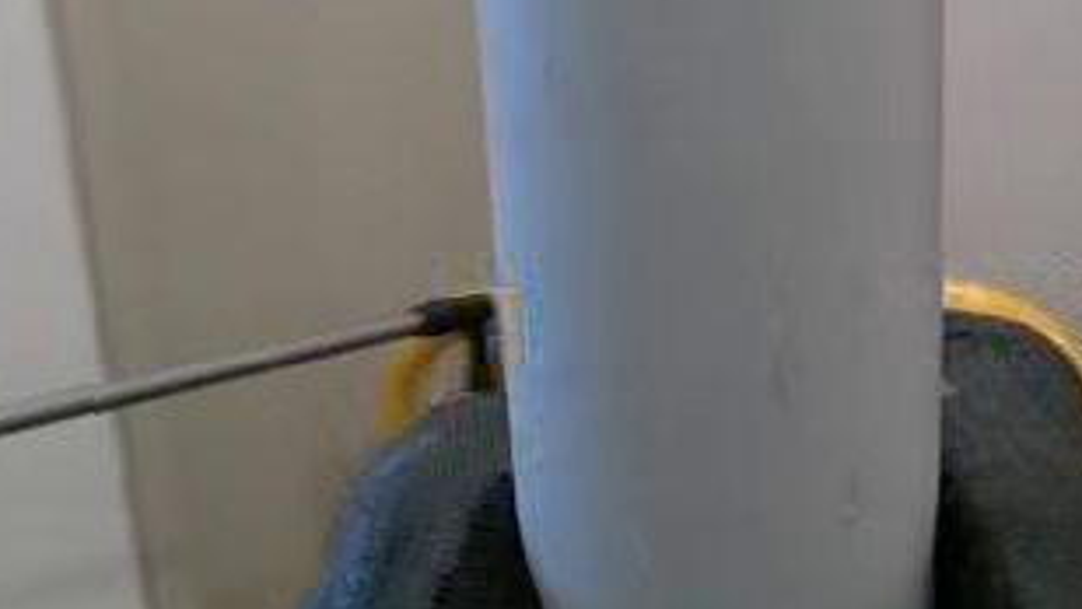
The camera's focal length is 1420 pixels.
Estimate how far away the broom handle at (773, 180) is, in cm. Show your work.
True size ≈ 2.1 cm
Edges: (491, 180), (940, 180)
Apparent size = 940 - 491 = 449 px
Depth = focal length × true size / apparent size = 1420 × 2.1 / 449 = 6.6 cm
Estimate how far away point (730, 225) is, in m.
0.062
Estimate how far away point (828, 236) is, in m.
0.062
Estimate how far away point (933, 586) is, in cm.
7.0
